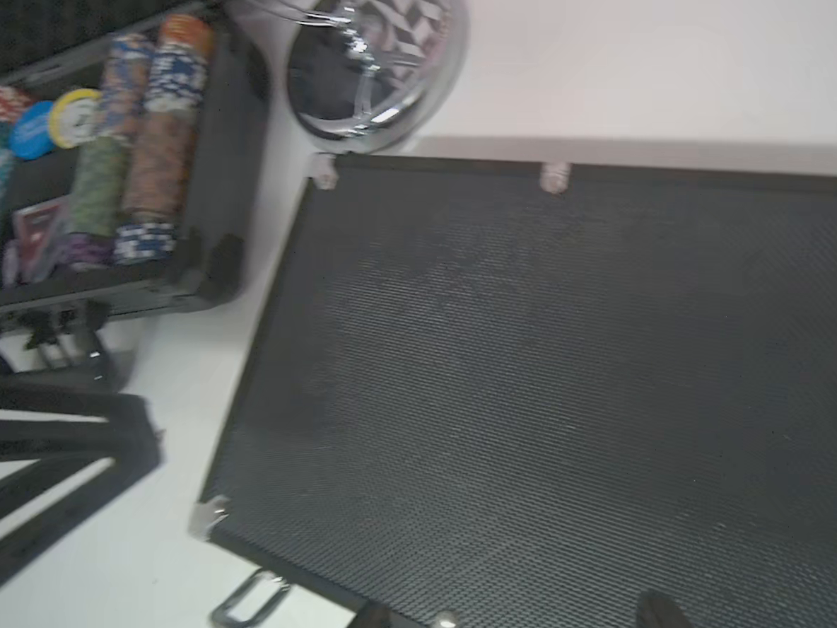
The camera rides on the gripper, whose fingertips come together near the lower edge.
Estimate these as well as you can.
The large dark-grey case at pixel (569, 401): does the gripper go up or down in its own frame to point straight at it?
down

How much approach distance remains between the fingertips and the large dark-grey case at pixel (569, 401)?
about 0.117m

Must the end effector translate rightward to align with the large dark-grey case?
yes

